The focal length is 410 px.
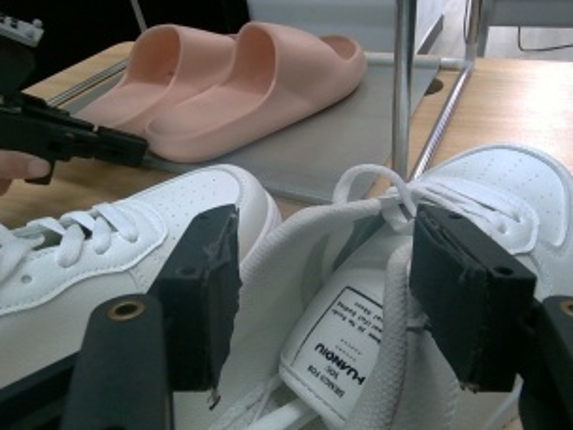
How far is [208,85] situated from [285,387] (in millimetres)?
348

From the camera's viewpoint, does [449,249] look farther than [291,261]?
No

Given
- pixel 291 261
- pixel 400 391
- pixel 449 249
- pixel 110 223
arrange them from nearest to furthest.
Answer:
1. pixel 449 249
2. pixel 400 391
3. pixel 291 261
4. pixel 110 223

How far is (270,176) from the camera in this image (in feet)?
1.102

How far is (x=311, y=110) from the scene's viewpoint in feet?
1.274

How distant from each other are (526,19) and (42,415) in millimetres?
1785

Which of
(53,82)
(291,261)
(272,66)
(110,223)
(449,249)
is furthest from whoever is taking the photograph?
(53,82)

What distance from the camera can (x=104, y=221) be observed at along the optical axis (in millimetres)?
208

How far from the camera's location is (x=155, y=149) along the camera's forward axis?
1.208ft

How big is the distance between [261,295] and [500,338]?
0.295 ft

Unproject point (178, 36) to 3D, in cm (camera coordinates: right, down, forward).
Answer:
(-11.8, -19.4, 44.5)

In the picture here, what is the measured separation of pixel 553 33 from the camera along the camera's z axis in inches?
75.14

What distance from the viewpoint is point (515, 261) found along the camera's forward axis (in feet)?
0.243

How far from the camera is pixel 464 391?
0.120 metres

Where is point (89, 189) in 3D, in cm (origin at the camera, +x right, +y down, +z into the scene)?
(-17.7, -2.3, 36.9)

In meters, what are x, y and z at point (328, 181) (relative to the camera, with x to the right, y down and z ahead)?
(0.033, -0.026, 0.320)

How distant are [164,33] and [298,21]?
1531mm

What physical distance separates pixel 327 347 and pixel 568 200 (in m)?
0.142

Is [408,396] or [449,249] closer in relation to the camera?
[449,249]

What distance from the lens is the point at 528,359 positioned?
70mm

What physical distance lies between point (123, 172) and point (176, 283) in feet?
1.123

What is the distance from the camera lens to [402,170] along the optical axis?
247mm

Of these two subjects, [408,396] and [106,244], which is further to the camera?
[106,244]
